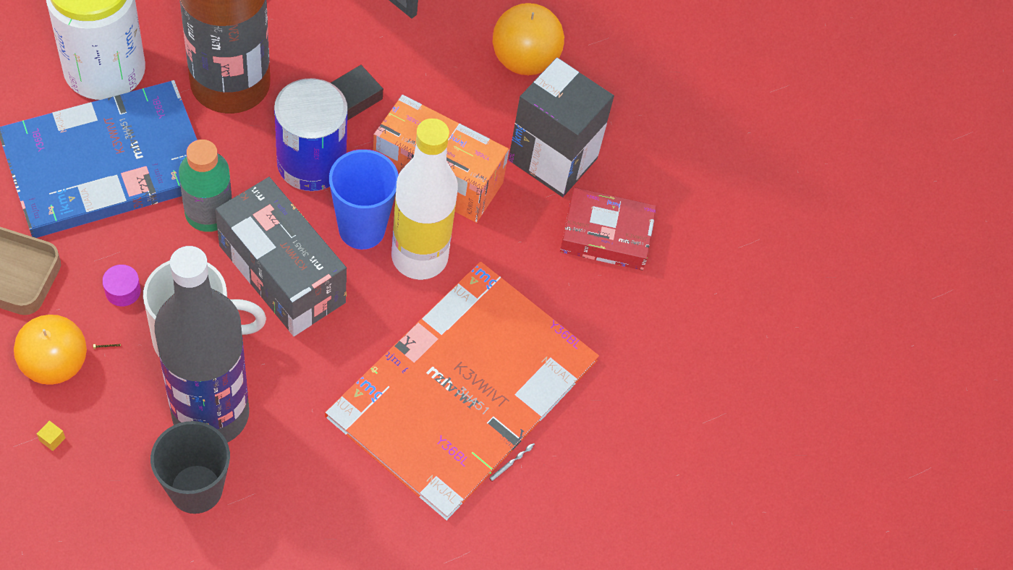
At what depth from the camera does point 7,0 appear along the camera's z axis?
1.82 m

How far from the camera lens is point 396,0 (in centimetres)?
171.3

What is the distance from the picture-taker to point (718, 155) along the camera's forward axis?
1.81m

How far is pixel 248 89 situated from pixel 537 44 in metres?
0.32

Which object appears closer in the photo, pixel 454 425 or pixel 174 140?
pixel 454 425

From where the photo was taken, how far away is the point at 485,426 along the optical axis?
5.295 ft

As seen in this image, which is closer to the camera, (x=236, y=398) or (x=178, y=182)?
(x=236, y=398)

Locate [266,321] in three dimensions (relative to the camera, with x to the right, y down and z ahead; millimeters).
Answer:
(-245, 37, 1659)

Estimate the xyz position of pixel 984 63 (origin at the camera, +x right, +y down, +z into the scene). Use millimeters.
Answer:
(563, -261, 1914)

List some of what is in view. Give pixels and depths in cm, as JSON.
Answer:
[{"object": "book", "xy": [98, 158], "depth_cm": 170.9}]

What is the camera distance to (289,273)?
1602 millimetres

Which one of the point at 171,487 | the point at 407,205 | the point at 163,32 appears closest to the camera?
the point at 171,487

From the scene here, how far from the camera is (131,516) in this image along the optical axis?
1546 millimetres

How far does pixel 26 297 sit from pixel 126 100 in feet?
0.81

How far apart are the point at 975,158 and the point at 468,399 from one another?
2.176ft

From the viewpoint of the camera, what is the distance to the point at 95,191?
169.0 cm

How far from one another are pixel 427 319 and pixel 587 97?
0.929ft

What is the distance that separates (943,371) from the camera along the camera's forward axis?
170.9 cm
